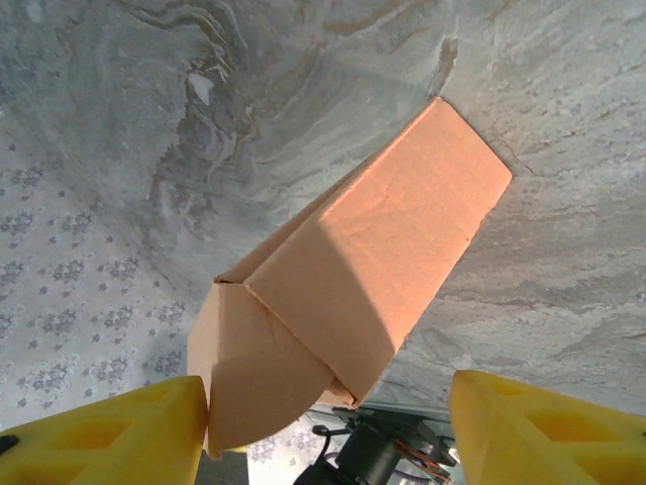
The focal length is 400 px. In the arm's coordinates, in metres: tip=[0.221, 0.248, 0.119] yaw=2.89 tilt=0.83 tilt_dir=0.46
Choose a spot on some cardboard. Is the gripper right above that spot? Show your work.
Cardboard: at (299, 327)
Where the gripper would land: (364, 345)
Gap right in the image ≈ -0.013 m
Gap up in the image ≈ 0.008 m
Image right, in the arm's axes = (cos(yaw), sin(yaw)) = (cos(2.89), sin(2.89)) = (-0.969, 0.249)
Image up, in the arm's axes = (-sin(yaw), cos(yaw)) = (-0.249, -0.969)
Move = gap right · image right + gap up · image up = -0.013 · (-0.969, 0.249) + 0.008 · (-0.249, -0.969) = (0.011, -0.011) m
Goal = tip + move = (0.221, 0.248) + (0.011, -0.011) = (0.232, 0.237) m
Distance to move = √(0.011² + (-0.011)²) = 0.016 m
Lined up (within 0.02 m)? 0.016 < 0.02, so yes
